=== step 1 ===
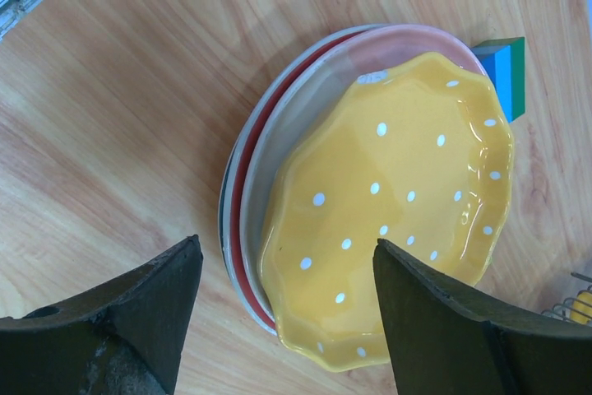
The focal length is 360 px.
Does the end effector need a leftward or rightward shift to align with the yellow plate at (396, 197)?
right
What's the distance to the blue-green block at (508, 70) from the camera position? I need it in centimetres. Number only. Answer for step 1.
27.5
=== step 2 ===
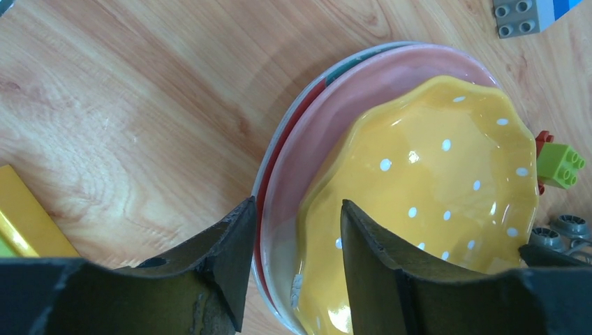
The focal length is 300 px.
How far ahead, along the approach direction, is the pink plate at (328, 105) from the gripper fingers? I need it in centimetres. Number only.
3.4
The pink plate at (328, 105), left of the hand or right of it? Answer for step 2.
right
